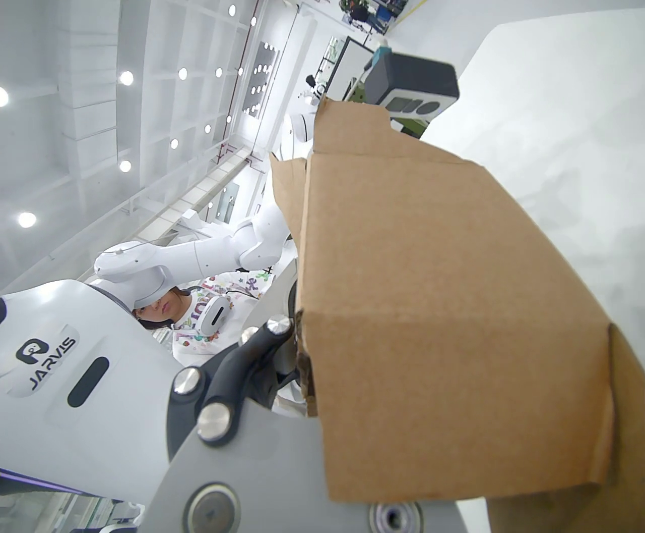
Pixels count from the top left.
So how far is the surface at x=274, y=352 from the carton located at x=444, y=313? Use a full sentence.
Taking depth into account, the surface at x=274, y=352 and the carton located at x=444, y=313 are 52 millimeters apart.
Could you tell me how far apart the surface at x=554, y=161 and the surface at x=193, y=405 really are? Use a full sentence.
From the surface at x=554, y=161 to the surface at x=193, y=405 it is 344 millimeters.
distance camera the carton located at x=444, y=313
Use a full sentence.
Judging by eye, the carton located at x=444, y=313 is 51 millimeters from the camera.
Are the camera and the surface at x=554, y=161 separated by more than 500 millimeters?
No
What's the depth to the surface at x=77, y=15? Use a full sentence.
Seen from the camera, the surface at x=77, y=15 lies at a depth of 2666 millimeters.
